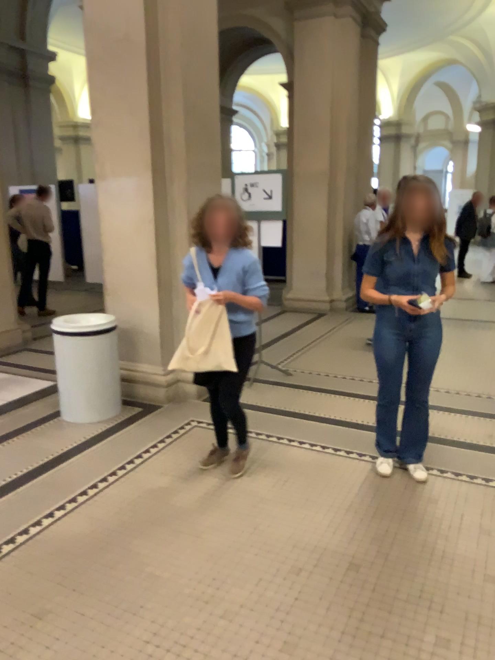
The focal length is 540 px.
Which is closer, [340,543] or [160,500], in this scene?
[340,543]

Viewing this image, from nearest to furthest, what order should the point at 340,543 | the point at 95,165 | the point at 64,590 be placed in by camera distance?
1. the point at 64,590
2. the point at 340,543
3. the point at 95,165

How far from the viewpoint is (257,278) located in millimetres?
2887

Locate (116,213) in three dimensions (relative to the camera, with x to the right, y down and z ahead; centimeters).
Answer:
(-103, -88, 422)

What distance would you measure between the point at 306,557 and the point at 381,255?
1566 mm

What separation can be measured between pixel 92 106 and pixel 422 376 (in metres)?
3.13

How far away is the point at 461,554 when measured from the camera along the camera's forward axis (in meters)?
2.41

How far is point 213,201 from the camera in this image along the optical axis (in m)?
2.80

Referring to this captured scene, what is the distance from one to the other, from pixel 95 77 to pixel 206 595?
3.62 m

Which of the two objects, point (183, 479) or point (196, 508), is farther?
point (183, 479)

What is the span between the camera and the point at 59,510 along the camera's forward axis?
110 inches

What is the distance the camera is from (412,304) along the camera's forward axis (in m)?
2.85

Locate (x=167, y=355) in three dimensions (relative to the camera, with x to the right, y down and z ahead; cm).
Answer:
(-63, 22, 424)

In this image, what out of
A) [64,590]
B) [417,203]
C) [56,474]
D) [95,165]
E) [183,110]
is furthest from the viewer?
[95,165]

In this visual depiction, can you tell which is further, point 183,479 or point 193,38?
point 193,38

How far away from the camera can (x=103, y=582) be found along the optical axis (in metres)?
2.26

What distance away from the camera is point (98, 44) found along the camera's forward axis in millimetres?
3941

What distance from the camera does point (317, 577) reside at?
2271 mm

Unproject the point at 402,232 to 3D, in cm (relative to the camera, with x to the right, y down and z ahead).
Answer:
(81, -50, 285)

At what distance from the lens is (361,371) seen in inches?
193

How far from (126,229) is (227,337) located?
5.77ft

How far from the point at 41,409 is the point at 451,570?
309cm

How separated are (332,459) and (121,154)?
2673 mm
